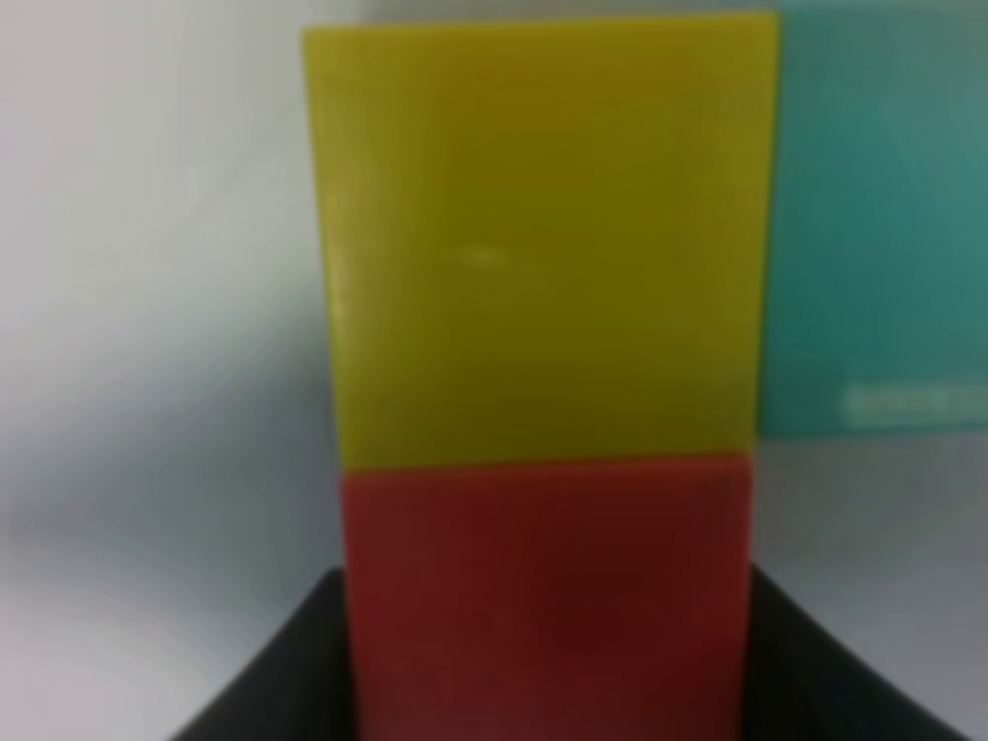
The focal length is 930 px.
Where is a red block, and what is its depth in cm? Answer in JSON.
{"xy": [541, 604], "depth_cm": 9.7}
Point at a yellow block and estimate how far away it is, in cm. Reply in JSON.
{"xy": [541, 249], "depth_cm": 8.8}
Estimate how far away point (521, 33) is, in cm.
8.2
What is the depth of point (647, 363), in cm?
9.2
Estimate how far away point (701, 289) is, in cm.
9.1
